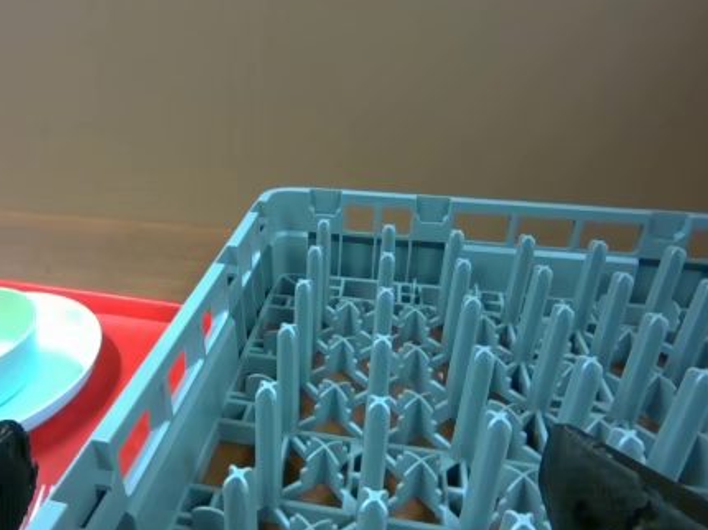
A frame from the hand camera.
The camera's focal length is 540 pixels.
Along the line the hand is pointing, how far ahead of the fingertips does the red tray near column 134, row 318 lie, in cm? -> 33.0
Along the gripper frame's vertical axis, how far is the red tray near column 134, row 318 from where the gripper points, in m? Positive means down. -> 0.177
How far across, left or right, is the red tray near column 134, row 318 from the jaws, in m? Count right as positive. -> -0.135
